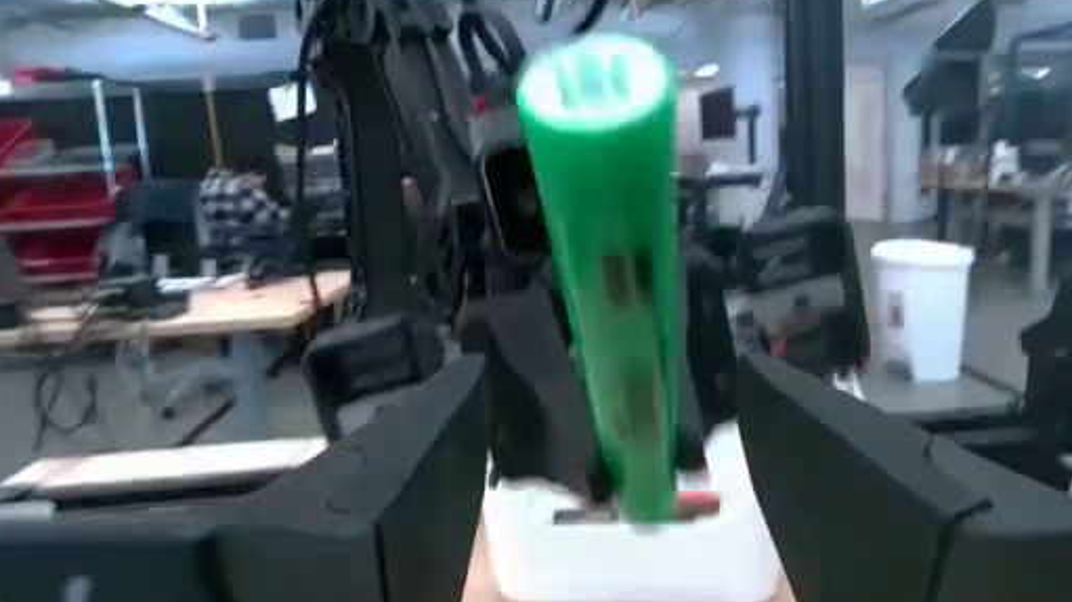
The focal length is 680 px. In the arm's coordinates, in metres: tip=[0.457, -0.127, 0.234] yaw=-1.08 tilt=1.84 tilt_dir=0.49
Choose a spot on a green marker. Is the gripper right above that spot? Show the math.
Green marker: at (596, 95)
Going straight down, the gripper lands at: (620, 388)
Gap right in the image ~ -0.004 m
Gap up in the image ~ -0.032 m (measured in the arm's xy plane; from this camera angle, the point appears above the landing spot)
Image right, in the arm's axes = (cos(yaw), sin(yaw)) = (cos(-1.08), sin(-1.08)) = (0.471, -0.882)
Image up, in the arm's axes = (-sin(yaw), cos(yaw)) = (0.882, 0.471)
Move = gap right * image right + gap up * image up = -0.004 * (0.471, -0.882) + (-0.032) * (0.882, 0.471) = (-0.030, -0.012) m
New position = tip + move = (0.457, -0.127) + (-0.030, -0.012) = (0.427, -0.139) m
Length of the move = sqrt((-0.030)**2 + (-0.012)**2) = 0.032 m
Lined up (within 0.02 m)? 0.032 >= 0.02, so no
